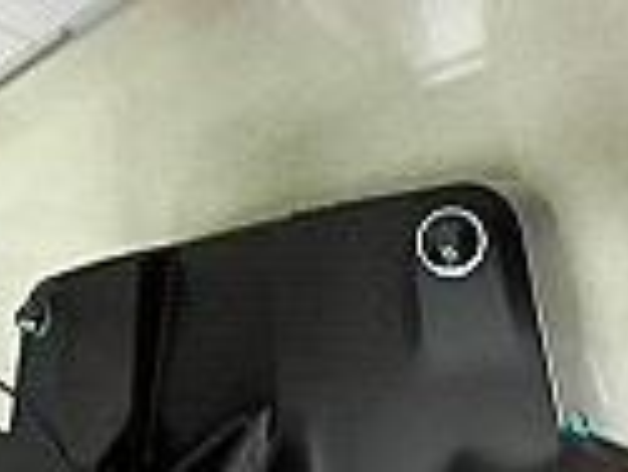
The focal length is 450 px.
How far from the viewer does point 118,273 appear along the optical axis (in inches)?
22.13

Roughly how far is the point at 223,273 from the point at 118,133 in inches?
24.51

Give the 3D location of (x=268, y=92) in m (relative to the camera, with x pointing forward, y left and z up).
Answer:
(0.808, 0.079, 0.253)

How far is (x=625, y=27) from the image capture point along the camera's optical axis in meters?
0.547

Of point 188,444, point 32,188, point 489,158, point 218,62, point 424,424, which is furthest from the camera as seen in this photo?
point 32,188

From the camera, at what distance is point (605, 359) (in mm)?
527

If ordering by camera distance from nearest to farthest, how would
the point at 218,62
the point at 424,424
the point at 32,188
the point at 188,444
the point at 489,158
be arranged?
the point at 424,424
the point at 188,444
the point at 489,158
the point at 218,62
the point at 32,188

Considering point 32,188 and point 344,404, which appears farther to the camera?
point 32,188

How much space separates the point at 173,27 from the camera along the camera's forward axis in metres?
0.936

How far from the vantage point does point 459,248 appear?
342mm

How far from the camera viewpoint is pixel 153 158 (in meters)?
0.938

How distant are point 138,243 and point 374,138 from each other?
53.4cm

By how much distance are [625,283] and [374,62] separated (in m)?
0.474

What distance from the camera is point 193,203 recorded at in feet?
2.868

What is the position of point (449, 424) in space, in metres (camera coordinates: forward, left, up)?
(0.334, -0.102, -0.141)

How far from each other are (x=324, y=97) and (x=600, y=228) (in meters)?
0.455

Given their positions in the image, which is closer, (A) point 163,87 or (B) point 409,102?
(B) point 409,102

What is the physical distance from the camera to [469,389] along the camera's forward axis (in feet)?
1.088

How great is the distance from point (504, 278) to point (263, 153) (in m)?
0.554

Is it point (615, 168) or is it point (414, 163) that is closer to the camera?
point (615, 168)

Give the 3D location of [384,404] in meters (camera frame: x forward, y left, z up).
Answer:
(0.361, -0.057, -0.135)

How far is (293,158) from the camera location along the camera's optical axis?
2.533 feet

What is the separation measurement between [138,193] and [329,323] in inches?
27.10
